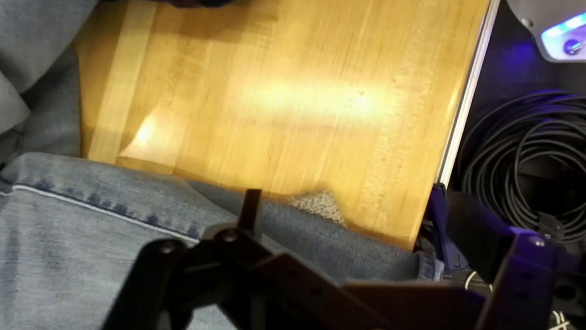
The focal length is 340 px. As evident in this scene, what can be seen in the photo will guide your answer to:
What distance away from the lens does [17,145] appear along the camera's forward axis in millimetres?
286

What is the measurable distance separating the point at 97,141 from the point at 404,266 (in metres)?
0.279

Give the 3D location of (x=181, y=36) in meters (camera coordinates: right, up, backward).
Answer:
(-0.095, 0.109, -0.290)

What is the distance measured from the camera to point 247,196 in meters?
0.144

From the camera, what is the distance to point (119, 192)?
24.1 centimetres

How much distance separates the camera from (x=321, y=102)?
0.278 meters

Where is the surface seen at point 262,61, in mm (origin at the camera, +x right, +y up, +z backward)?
(-25, 86, -283)

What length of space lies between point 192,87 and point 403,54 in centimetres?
17.6

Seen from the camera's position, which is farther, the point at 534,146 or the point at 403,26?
the point at 534,146

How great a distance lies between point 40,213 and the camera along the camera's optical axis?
0.236m

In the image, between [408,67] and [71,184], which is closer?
[71,184]

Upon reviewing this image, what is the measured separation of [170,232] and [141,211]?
2.5 centimetres

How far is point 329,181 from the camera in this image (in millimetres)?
280

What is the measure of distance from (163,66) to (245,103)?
7.9cm

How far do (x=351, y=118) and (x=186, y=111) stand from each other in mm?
140

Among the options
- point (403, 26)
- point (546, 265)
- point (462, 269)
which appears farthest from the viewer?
point (462, 269)

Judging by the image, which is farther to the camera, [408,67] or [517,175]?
[517,175]

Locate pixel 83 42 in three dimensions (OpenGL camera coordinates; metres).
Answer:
(-0.185, 0.108, -0.301)

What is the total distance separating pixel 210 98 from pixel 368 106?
13.2cm

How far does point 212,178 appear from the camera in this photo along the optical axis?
0.954 ft

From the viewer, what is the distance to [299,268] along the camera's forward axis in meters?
0.091

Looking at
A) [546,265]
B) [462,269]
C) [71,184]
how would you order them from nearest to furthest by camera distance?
1. [546,265]
2. [71,184]
3. [462,269]

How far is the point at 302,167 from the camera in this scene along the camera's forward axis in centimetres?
28.2
